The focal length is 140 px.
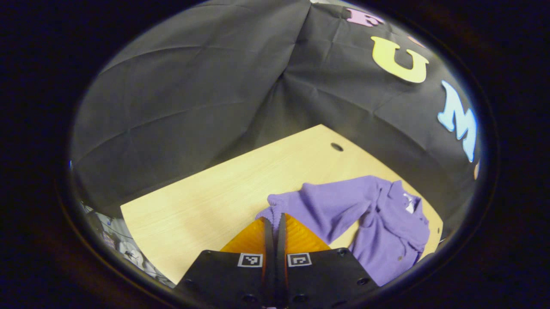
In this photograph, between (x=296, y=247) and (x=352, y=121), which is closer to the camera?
(x=296, y=247)

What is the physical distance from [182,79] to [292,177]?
636mm

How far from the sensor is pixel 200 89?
19.84 inches

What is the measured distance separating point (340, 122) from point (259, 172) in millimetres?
571

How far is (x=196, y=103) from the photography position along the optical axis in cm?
53.8

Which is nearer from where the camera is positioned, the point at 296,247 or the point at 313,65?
the point at 296,247

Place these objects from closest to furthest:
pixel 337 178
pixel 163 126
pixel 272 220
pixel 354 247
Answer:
1. pixel 272 220
2. pixel 354 247
3. pixel 337 178
4. pixel 163 126

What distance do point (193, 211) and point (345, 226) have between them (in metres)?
0.265

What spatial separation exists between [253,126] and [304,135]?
0.497m

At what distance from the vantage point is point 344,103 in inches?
23.29

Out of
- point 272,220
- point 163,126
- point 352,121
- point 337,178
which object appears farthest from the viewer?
point 352,121

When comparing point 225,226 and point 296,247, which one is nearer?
point 296,247

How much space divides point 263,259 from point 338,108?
0.754 meters

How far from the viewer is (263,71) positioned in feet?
2.221

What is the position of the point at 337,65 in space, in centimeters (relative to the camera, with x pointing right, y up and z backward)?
(33.8, 56.3, -52.8)

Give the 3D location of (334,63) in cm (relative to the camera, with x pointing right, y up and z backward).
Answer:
(32.5, 58.8, -53.3)

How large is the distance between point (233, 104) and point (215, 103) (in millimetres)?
116

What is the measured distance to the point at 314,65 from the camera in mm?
623

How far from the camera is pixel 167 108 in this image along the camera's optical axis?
0.439 meters

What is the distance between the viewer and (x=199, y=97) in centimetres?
53.0

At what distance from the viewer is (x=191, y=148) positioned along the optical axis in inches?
26.33

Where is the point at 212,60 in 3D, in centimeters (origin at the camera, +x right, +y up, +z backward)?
(-29.6, 51.2, -43.4)

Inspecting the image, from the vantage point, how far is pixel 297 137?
1.607 ft
